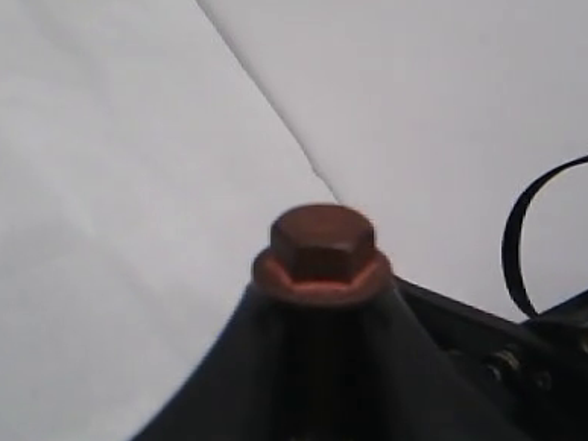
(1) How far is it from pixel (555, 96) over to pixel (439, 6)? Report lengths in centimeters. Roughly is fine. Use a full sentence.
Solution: distance from pixel (555, 96) to pixel (439, 6) is roughly 14 centimeters
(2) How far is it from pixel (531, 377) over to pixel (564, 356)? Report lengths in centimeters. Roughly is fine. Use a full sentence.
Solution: distance from pixel (531, 377) to pixel (564, 356) is roughly 1 centimeter
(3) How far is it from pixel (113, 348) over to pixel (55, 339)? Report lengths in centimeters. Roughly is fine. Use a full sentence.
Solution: distance from pixel (113, 348) to pixel (55, 339) is roughly 4 centimeters
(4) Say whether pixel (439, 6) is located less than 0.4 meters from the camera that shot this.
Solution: No
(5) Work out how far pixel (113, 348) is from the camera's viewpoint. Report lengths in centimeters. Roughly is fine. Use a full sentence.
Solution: The distance between the lens and pixel (113, 348) is 48 centimeters.
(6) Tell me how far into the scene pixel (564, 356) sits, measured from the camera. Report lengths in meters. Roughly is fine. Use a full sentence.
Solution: From the lens, pixel (564, 356) is about 0.20 meters away.
